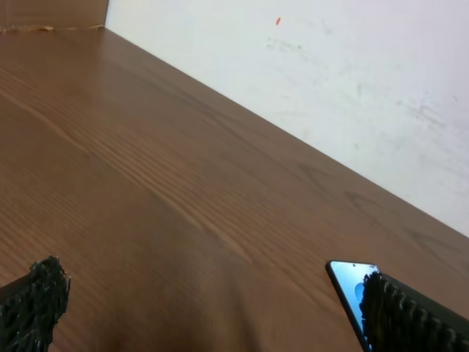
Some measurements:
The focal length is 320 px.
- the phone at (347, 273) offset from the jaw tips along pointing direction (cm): 19.8
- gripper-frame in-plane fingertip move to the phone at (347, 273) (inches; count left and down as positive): -5.8, 7.1
